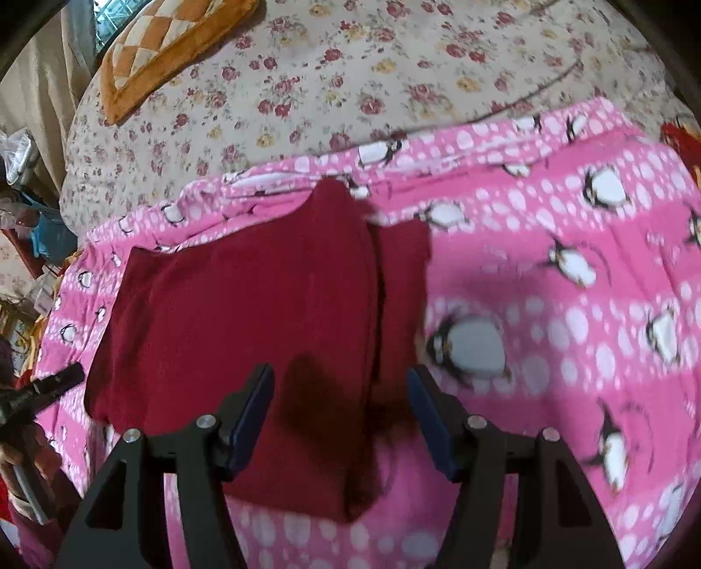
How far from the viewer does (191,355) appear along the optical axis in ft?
0.64

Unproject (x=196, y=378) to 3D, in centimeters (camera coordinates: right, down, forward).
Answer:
(-10.9, 6.1, 18.0)

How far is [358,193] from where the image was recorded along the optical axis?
0.28 meters

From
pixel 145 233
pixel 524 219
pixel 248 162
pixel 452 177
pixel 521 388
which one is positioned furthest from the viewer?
pixel 145 233

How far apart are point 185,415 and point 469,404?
0.19m

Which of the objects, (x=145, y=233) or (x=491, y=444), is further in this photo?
(x=145, y=233)

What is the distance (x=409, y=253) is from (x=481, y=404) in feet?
0.36

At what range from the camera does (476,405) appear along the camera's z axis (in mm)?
120

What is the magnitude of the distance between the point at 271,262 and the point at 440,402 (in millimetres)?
174

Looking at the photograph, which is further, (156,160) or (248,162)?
(156,160)

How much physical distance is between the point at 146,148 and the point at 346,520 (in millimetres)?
591

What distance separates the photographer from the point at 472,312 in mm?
153

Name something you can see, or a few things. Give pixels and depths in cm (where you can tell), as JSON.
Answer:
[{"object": "floral bedspread", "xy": [350, 79], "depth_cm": 24.0}, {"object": "orange checked cushion", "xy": [166, 47]}, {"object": "pink blanket", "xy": [569, 306], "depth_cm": 12.7}]

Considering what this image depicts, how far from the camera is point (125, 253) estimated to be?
17.41 inches

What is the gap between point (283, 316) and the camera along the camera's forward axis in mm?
184

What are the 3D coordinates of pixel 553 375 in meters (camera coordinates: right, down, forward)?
(0.118, 0.042, 0.108)

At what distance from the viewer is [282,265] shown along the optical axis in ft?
0.69

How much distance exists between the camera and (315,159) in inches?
10.75
